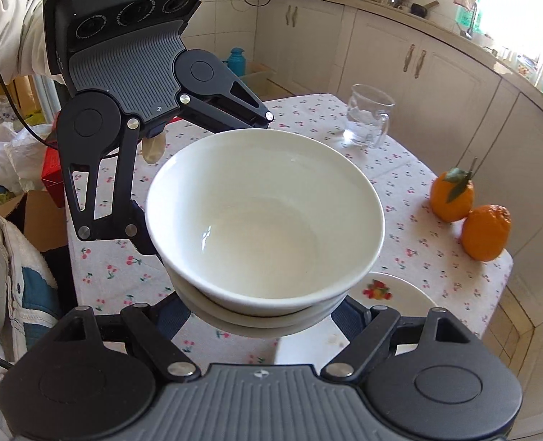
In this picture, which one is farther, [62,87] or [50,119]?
[62,87]

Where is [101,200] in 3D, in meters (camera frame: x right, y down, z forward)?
(-0.227, -0.029, 0.306)

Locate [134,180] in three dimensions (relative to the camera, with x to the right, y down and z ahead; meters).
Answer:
(-0.189, -0.057, 0.334)

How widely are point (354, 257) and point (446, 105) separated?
1.109 meters

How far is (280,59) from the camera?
1540 mm

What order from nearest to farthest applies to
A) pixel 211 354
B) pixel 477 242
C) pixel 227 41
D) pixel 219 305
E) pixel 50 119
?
1. pixel 219 305
2. pixel 211 354
3. pixel 477 242
4. pixel 50 119
5. pixel 227 41

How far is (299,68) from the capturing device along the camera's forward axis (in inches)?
56.92

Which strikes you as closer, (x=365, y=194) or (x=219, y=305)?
(x=219, y=305)

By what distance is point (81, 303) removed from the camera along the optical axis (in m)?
0.214

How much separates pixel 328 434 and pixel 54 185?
55.5 cm

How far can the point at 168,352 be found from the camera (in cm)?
6.1

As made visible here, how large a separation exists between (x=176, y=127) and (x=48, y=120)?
2.325ft

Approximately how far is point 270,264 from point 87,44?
0.159 metres

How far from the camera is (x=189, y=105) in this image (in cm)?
15.0

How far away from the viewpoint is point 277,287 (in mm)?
126

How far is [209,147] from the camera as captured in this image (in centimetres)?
13.1

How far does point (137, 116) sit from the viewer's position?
13.3cm

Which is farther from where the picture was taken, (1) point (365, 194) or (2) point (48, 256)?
(2) point (48, 256)

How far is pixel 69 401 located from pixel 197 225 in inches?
4.13

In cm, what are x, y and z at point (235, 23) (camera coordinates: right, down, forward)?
(-23.0, -135.4, 146.0)

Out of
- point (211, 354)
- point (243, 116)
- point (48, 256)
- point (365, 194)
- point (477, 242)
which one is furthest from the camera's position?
point (48, 256)

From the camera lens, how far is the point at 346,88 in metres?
1.249

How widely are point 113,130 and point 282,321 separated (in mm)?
130
